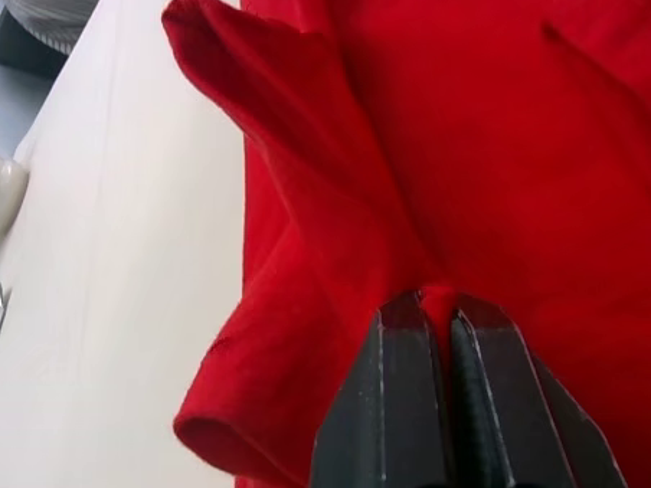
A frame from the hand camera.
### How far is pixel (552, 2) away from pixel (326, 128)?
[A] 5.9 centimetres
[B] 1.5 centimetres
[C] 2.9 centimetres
A

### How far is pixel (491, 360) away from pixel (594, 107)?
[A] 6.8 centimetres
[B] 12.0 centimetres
A

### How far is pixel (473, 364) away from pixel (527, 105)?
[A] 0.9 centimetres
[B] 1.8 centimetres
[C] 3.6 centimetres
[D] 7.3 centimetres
D

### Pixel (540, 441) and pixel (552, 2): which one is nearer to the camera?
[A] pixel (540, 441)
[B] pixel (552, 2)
A

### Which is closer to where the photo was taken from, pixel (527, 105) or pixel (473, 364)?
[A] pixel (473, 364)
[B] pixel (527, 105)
A

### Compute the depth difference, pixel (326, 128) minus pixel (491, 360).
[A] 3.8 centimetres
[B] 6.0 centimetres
B

